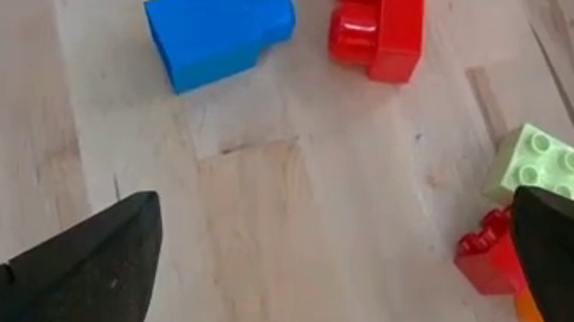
### So in this shot, is the red block @ 382,2 right or left of the blue block @ 213,31?
Right.

### To avoid the red block @ 382,2, does the gripper need to move down or up in the image?
Down.

### up or down in the image to move the gripper toward the blue block @ 213,31?
Up.

